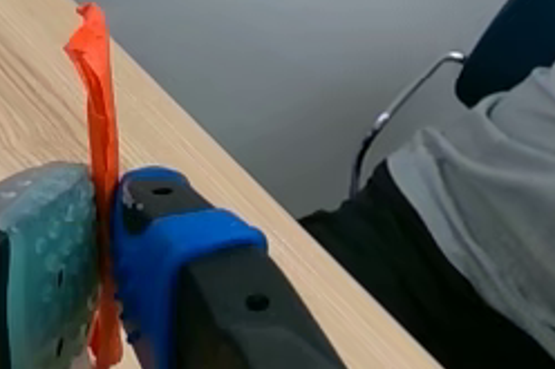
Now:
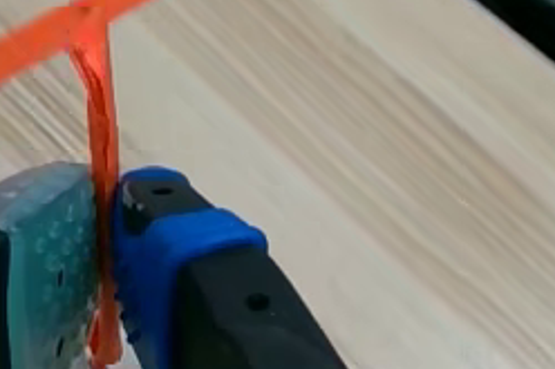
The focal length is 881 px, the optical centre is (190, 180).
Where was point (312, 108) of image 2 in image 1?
out of view
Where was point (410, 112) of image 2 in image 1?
out of view
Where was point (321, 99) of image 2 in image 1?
out of view
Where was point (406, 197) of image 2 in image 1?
out of view
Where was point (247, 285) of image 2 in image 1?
on the gripper
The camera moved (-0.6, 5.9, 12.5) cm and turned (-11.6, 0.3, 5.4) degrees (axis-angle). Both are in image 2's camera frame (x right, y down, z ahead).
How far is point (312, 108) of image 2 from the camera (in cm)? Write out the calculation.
Same point in image 1: out of view, so can't triangulate
Estimated depth ~ 38.4 cm
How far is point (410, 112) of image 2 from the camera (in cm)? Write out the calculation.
Same point in image 1: out of view, so can't triangulate
Estimated depth ~ 39.4 cm
